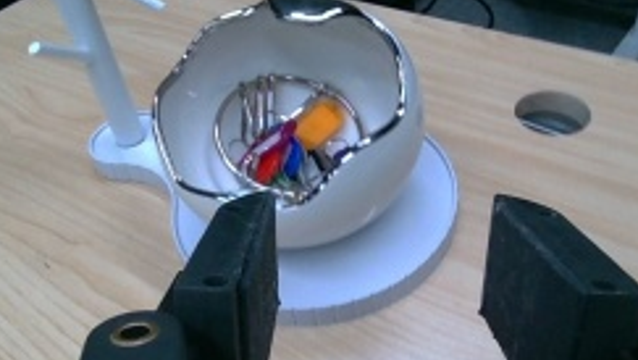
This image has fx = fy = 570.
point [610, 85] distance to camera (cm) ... 40.2
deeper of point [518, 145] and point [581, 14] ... point [581, 14]
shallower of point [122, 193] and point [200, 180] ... point [200, 180]
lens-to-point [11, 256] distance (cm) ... 35.1
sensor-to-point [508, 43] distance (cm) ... 45.5
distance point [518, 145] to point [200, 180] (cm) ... 20.3
